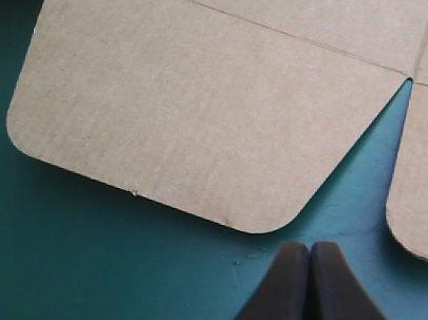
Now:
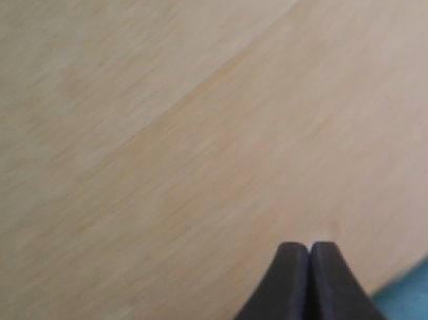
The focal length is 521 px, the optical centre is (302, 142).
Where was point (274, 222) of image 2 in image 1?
hidden
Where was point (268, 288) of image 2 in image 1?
on the gripper
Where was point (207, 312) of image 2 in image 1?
out of view
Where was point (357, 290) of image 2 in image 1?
on the gripper
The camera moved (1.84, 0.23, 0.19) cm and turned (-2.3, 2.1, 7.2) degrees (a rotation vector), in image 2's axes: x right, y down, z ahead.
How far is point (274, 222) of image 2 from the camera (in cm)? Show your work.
Same point in image 1: hidden, so can't triangulate
Estimated depth ≈ 21.7 cm
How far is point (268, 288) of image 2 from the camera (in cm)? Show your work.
Same point in image 1: it moves with the camera, so can't triangulate
Estimated depth ≈ 9.5 cm
